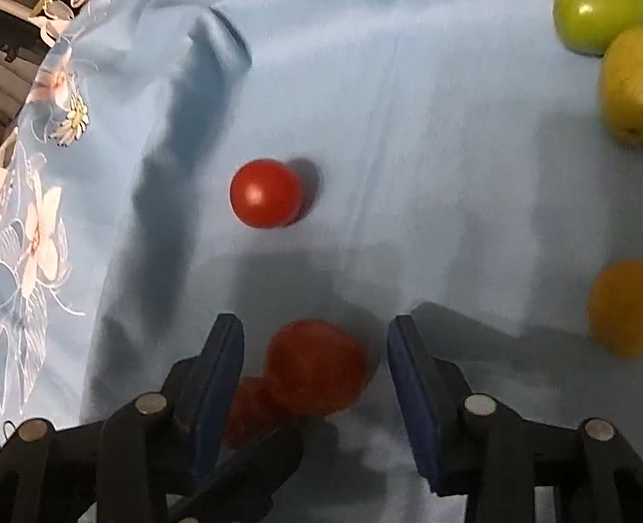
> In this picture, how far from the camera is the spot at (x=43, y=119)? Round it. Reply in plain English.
0.30 metres.
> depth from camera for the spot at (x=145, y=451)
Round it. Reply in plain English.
It's about 0.07 metres away.
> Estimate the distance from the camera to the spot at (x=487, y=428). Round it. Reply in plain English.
Close to 0.07 metres.
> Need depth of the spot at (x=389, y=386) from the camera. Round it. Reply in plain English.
Close to 0.13 metres.
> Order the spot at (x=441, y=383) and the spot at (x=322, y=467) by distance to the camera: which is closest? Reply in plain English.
The spot at (x=441, y=383) is the nearer one.
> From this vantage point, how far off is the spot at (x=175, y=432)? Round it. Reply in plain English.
Its depth is about 0.07 metres.
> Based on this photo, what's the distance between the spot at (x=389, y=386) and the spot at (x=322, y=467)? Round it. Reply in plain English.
They're about 0.04 metres apart.
